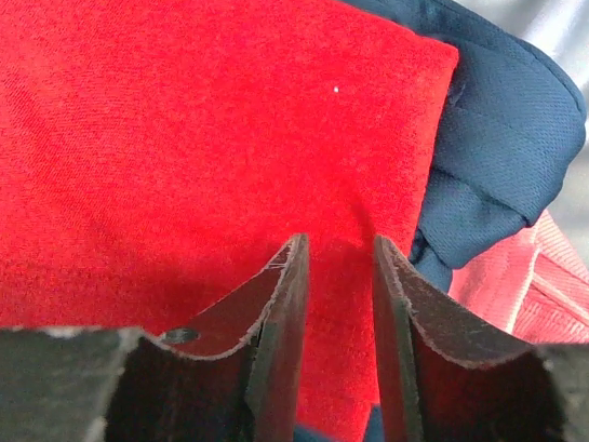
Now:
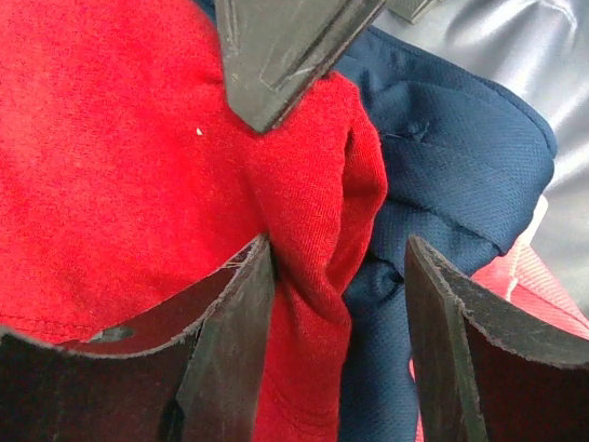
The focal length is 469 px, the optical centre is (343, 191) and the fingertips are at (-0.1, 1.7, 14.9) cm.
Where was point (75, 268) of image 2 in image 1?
[108, 218]
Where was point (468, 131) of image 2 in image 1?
[506, 98]
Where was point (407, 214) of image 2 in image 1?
[438, 181]
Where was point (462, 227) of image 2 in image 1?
[492, 198]
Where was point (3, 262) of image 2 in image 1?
[30, 208]
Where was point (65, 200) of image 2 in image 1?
[94, 148]
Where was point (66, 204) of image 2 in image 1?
[95, 153]
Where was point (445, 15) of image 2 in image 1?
out of view
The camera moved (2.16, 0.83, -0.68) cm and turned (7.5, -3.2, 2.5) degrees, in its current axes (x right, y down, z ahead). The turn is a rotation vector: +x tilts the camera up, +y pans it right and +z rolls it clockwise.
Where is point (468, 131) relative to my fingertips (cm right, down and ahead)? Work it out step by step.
Same point in image 1: (506, 98)
Lens distortion: small
Corrected for the turn = (506, 98) rotated by (-7.5, 3.2, -2.5) degrees = (530, 152)
Parallax in x = 530 - 468 = 62 px
Pixels from centre = 530 - 343 = 187 px
Depth = (focal length * move right - pixels from centre * move ahead) / parallax = (469 * 2.16 - 187 * (-0.68)) / 62 = (1013.04 - (-127.16)) / 62 = 1140.2 / 62 = 18.4 cm
Right of the camera = (x - centre x) * depth / focal length = (468 - 343) * 18.4 / 469 = 4.9 cm
Down from the camera = (y - centre y) * depth / focal length = (131 - 191) * 18.4 / 469 = -2.4 cm
Offset = (right, down, depth) - fingertips = (4.9, -2.4, 18.4) - (-0.1, 1.7, 14.9) = (5.0, -4.1, 3.5) cm
Is that point where the fingertips would close? no
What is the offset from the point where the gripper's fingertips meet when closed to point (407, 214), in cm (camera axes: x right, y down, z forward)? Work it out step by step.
Same point in image 1: (438, 181)
Lens distortion: small
Corrected for the turn = (438, 181) rotated by (-7.5, 3.2, -2.5) degrees = (467, 238)
Parallax in x = 467 - 407 = 60 px
Pixels from centre = 467 - 343 = 124 px
Depth = (focal length * move right - pixels from centre * move ahead) / parallax = (469 * 2.16 - 124 * (-0.68)) / 60 = (1013.04 - (-84.32)) / 60 = 1097.36 / 60 = 18.3 cm
Right of the camera = (x - centre x) * depth / focal length = (407 - 343) * 18.3 / 469 = 2.5 cm
Down from the camera = (y - centre y) * depth / focal length = (214 - 191) * 18.3 / 469 = 0.9 cm
Offset = (right, down, depth) - fingertips = (2.5, 0.9, 18.3) - (-0.1, 1.7, 14.9) = (2.6, -0.8, 3.4) cm
Is that point where the fingertips would close? no
